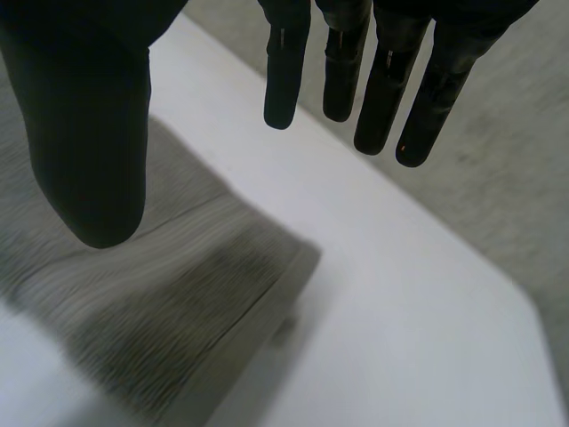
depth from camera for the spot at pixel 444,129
It's roughly 0.572 meters from the lens.
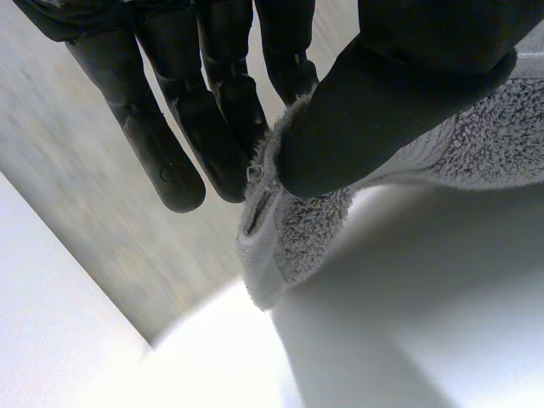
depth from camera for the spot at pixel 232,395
It's roughly 0.321 meters from the lens.
